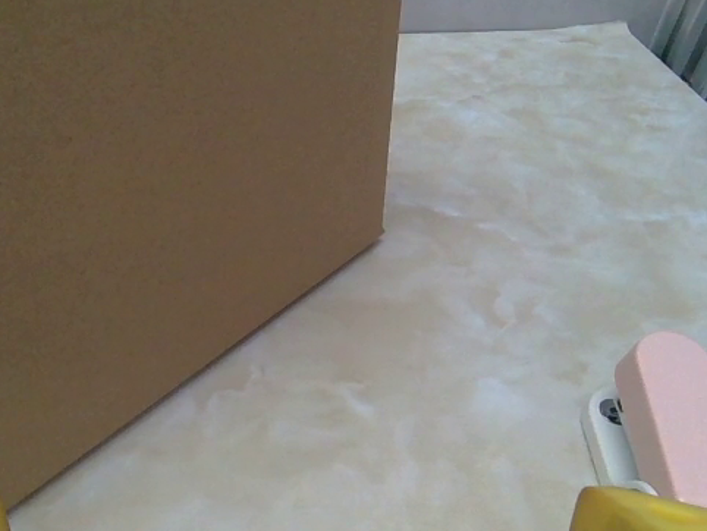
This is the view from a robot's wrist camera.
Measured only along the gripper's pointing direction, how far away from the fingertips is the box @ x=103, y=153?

7.0 cm

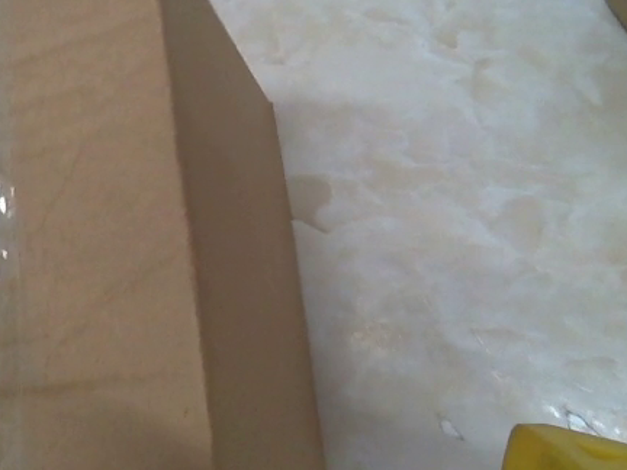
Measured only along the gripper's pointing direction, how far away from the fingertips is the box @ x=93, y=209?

5.2 cm

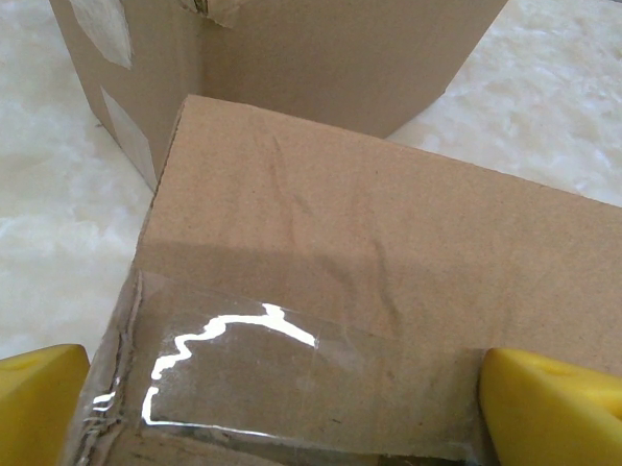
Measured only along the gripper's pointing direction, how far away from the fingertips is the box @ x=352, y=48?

9.5 cm

